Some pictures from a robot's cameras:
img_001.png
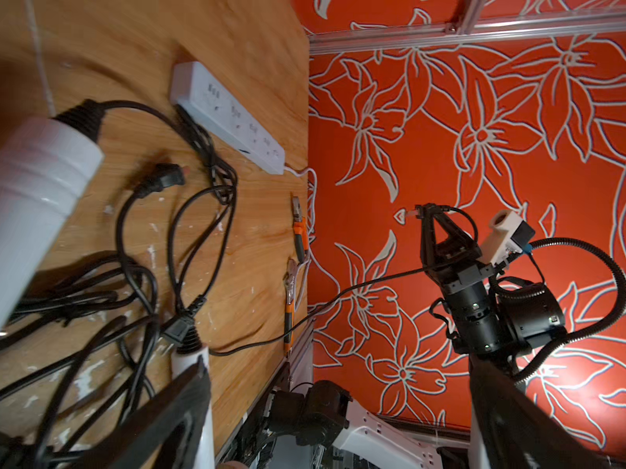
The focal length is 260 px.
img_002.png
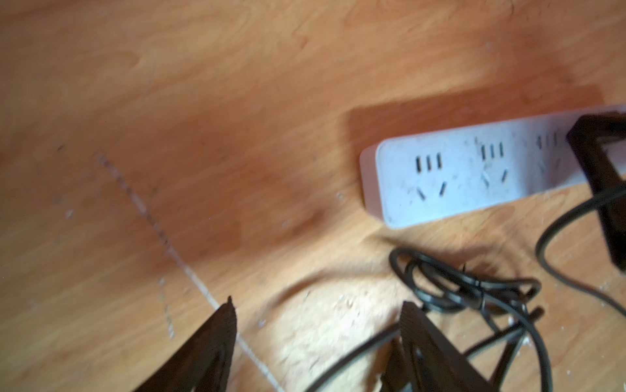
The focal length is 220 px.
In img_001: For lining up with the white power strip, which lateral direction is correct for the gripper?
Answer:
left
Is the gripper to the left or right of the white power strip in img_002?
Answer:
left
